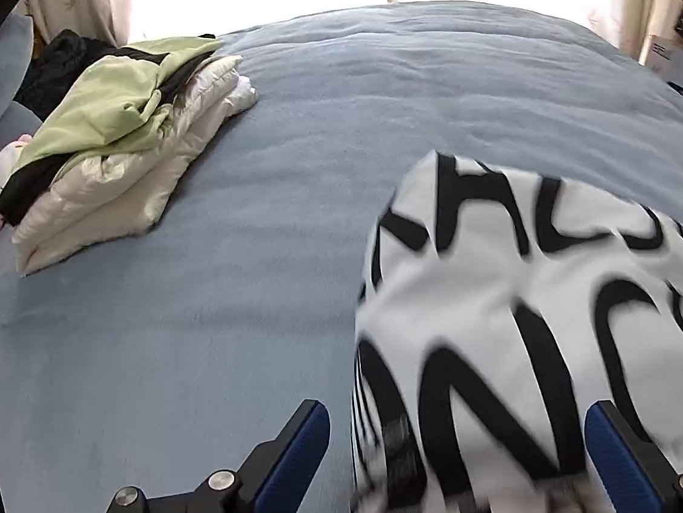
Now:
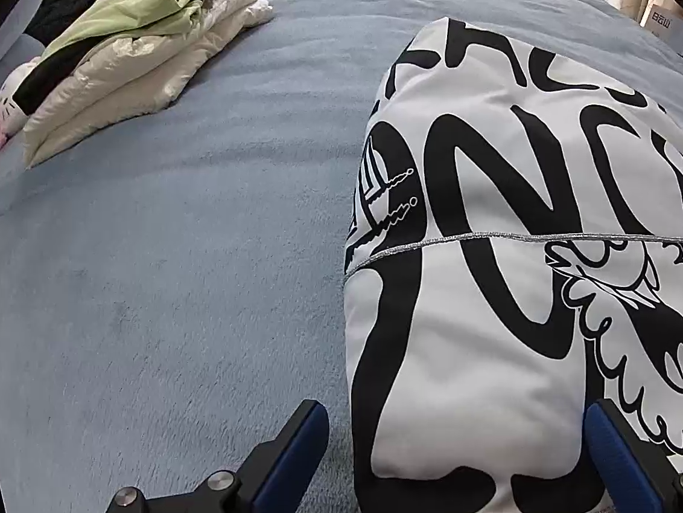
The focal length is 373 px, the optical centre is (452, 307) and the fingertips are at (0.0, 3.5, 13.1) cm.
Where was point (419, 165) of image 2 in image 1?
[412, 417]
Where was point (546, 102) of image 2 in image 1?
[553, 283]
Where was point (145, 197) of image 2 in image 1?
[137, 365]
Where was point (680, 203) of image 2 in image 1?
out of view
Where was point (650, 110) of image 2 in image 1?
[667, 248]
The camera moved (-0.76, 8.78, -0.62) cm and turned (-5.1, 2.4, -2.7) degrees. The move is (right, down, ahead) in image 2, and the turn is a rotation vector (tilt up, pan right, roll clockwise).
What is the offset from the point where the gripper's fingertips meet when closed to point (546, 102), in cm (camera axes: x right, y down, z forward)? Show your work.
Match in image 1: (553, 283)
Lens distortion: too large to triangulate
Depth by eye: about 17.7 cm
Right of the camera: about 5.1 cm
Down from the camera: about -11.2 cm
Offset = (right, down, depth) - fingertips = (5.1, -11.2, 17.7) - (0.0, 3.5, 13.1) = (5.1, -14.7, 4.6) cm
Between the fingers? no
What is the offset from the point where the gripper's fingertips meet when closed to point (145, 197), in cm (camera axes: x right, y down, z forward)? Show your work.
Match in image 1: (137, 365)
Lens distortion: too large to triangulate
Depth by eye: about 18.2 cm
Right of the camera: about -21.1 cm
Down from the camera: about -7.5 cm
Offset = (right, down, depth) - fingertips = (-21.1, -7.5, 18.2) - (0.0, 3.5, 13.1) = (-21.1, -11.0, 5.1) cm
Between the fingers? no
